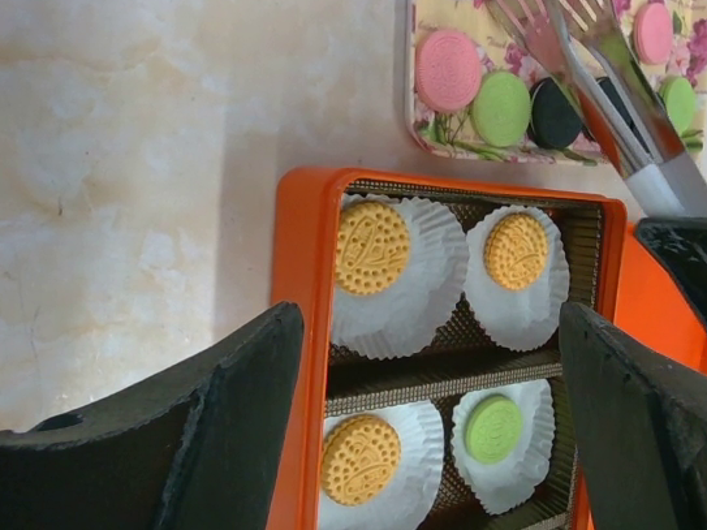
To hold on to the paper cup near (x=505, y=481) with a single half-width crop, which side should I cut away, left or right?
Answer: left
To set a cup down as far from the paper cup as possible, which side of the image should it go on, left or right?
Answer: left
